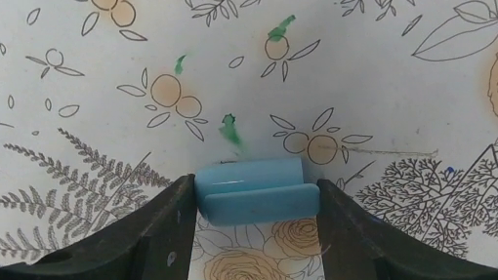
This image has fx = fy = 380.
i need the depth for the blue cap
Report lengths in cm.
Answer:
13.2cm
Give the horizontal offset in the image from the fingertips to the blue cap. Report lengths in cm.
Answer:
Right 0.4cm
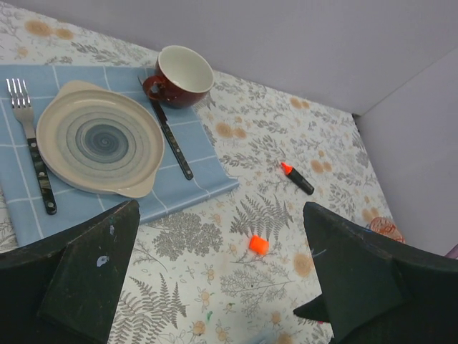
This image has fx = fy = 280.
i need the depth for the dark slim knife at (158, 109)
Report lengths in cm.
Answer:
53.4cm
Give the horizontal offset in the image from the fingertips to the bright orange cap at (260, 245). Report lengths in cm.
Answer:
Right 6.5cm
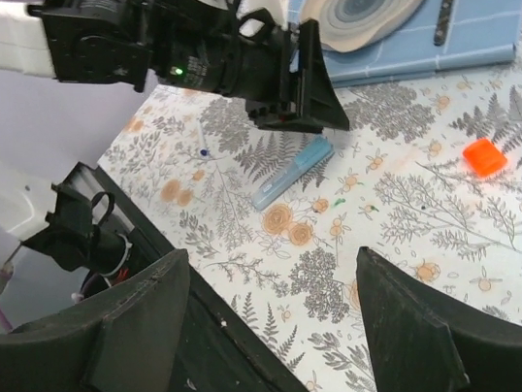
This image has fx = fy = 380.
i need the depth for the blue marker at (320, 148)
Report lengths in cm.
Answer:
45.4cm
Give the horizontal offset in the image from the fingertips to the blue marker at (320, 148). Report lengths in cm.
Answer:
Right 5.2cm
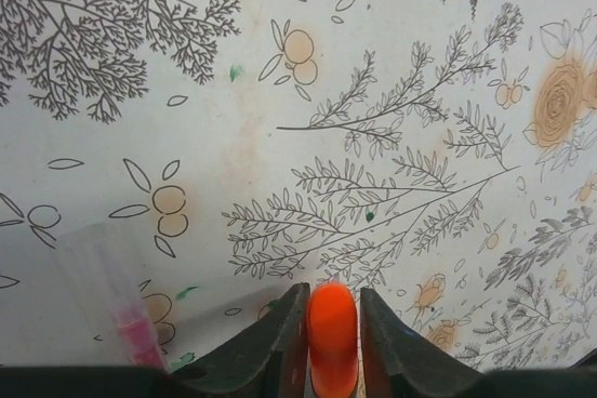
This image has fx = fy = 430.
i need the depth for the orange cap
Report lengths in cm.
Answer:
12.8cm
